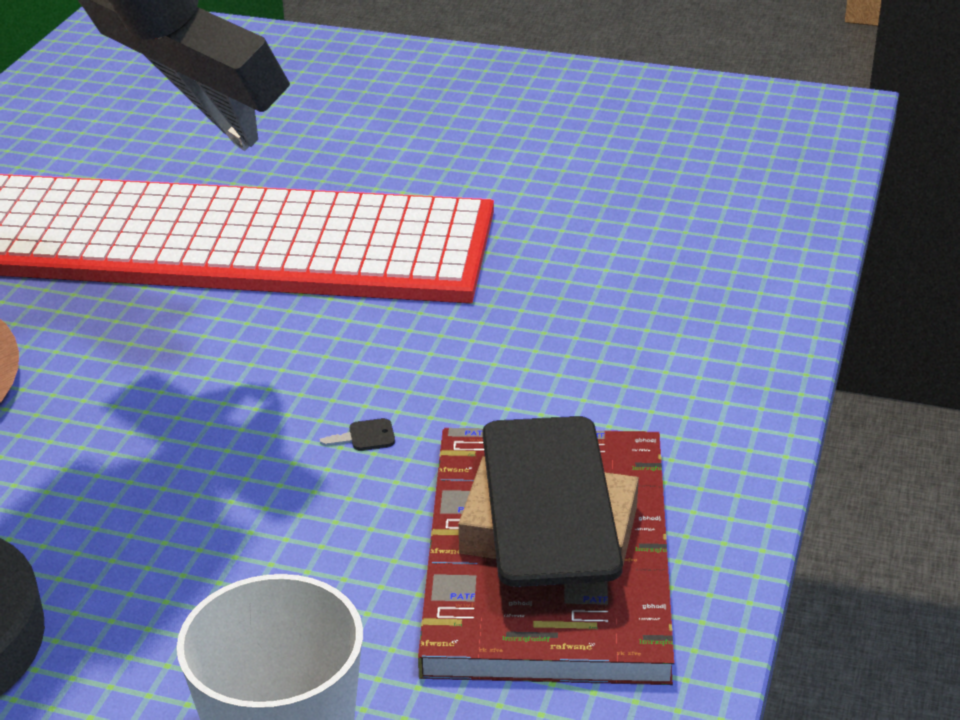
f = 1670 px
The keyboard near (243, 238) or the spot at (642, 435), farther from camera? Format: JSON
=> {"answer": "keyboard near (243, 238)"}
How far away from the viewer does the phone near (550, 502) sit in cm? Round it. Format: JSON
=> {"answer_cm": 95}
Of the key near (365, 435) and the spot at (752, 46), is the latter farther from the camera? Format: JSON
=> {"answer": true}
